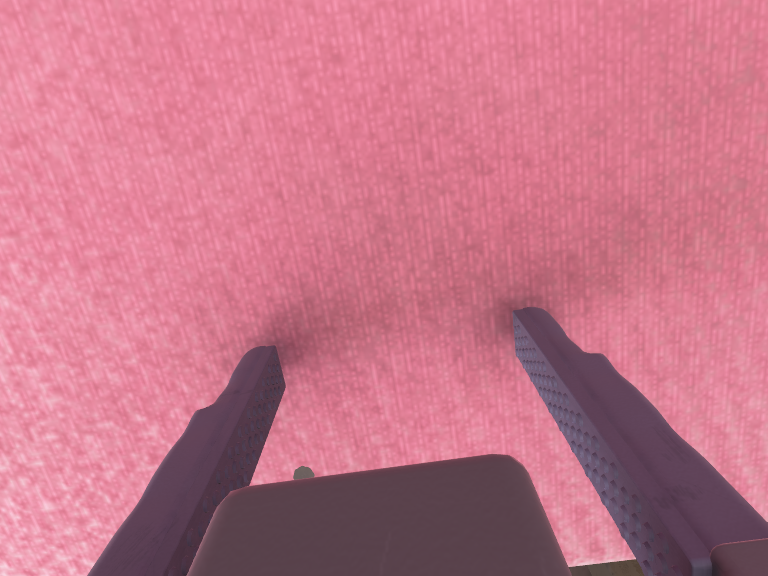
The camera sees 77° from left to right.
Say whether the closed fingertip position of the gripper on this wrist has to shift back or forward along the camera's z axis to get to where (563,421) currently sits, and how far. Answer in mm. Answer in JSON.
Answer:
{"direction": "back", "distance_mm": 46}

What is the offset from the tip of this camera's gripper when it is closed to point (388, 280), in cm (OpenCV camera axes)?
(-0.3, -2.4, 0.3)

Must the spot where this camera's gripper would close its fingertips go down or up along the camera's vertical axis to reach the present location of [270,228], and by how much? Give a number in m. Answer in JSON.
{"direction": "up", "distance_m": 0.041}

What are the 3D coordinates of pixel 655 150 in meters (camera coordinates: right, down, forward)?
(0.088, -0.045, 0.156)

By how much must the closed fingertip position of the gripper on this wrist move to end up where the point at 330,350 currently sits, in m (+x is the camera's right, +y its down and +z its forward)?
(-0.024, 0.002, 0.011)

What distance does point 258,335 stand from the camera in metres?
0.176

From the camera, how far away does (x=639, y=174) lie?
0.159 m

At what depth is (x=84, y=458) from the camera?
7.60 inches

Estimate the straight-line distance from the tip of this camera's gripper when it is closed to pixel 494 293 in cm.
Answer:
4.0

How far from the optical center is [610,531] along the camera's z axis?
206 millimetres

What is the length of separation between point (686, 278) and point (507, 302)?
0.207 ft

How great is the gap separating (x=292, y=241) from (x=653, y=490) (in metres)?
0.124

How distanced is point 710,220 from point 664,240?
16mm

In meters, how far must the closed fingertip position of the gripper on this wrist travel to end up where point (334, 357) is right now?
0.026

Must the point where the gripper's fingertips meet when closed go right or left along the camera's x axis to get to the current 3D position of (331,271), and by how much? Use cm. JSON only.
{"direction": "left", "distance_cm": 2.3}

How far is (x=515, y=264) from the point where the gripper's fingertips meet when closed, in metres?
0.051

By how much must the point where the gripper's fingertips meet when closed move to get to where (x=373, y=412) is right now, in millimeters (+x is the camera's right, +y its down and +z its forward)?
(-8, 27, 20)

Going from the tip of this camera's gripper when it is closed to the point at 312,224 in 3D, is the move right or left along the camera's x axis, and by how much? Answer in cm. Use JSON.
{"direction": "left", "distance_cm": 2.8}

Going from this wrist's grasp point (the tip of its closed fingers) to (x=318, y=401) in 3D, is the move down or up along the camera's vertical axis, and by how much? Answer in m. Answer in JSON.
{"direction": "down", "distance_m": 0.022}

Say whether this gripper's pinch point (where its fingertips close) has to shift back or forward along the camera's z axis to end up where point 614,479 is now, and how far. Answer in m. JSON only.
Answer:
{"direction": "back", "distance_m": 0.075}
